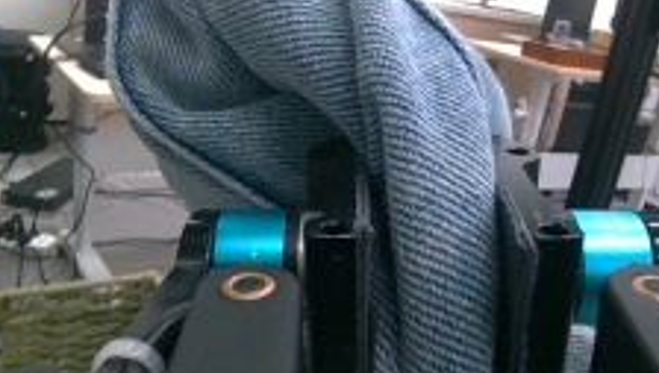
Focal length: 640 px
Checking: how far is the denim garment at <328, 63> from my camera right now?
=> 9.7 cm
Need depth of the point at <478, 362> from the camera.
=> 8.9 cm
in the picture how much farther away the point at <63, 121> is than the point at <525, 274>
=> 278.0 cm
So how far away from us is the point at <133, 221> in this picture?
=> 226.2 cm
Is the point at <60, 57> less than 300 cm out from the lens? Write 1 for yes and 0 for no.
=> 1
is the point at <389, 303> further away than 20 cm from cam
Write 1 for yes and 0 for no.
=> 0
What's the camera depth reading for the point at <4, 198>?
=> 218.5 cm
